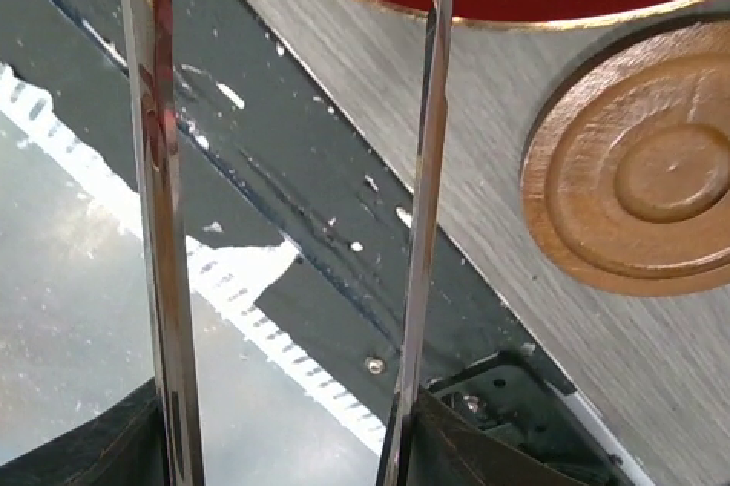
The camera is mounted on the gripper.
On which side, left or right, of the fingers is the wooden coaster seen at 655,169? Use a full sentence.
To line up with the wooden coaster seen at 655,169, the gripper must shift right.
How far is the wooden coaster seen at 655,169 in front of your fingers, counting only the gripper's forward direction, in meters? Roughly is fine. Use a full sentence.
For the fingertips to be even with the wooden coaster seen at 655,169, the arm must advance 0.10 meters.
